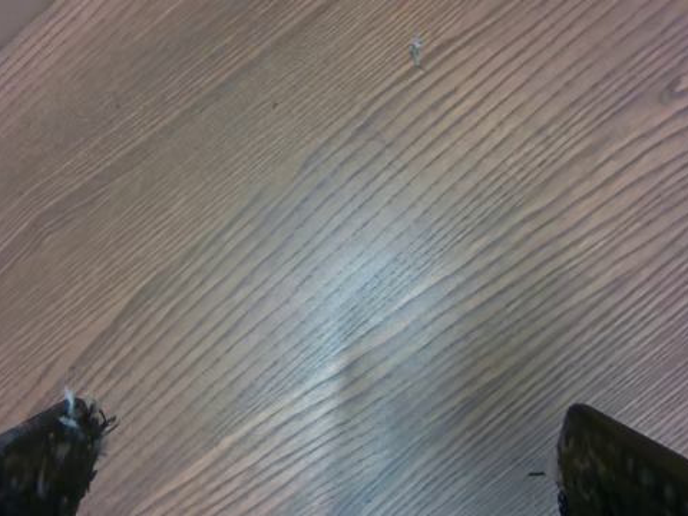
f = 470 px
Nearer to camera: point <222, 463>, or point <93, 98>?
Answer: Point <222, 463>
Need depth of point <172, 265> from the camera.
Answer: Approx. 32.6 cm
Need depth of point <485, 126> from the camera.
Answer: Approx. 30.7 cm
